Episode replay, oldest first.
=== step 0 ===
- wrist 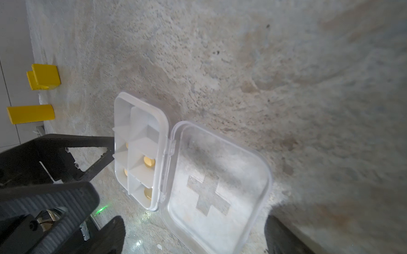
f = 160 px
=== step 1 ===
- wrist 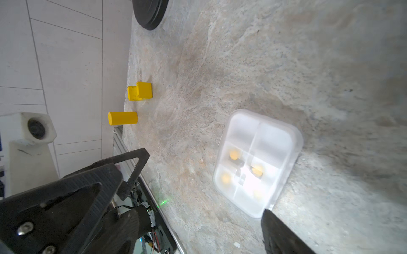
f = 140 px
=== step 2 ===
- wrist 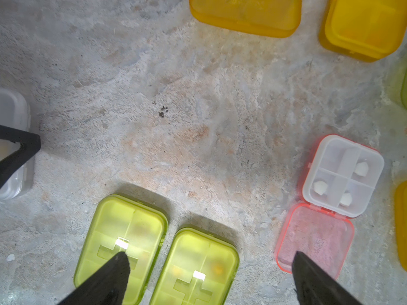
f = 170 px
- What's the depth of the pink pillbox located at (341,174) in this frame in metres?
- 0.178m
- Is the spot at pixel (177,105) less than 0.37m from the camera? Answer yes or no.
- yes
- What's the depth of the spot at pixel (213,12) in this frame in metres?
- 0.155m
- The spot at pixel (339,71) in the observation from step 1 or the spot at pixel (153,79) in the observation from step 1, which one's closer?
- the spot at pixel (339,71) in the observation from step 1
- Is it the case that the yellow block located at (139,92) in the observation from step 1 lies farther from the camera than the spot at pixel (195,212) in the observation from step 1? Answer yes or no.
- yes
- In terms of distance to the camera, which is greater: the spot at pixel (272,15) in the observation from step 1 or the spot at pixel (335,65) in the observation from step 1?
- the spot at pixel (272,15) in the observation from step 1
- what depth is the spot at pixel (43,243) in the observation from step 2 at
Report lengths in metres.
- 0.184m
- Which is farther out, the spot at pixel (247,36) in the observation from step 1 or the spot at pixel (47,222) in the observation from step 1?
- the spot at pixel (247,36) in the observation from step 1
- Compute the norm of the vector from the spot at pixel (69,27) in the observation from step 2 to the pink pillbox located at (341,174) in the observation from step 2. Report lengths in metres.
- 0.315m
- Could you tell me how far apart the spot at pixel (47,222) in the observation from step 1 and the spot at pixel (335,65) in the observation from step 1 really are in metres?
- 0.261m
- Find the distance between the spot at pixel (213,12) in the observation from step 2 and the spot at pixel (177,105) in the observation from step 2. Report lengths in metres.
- 0.082m
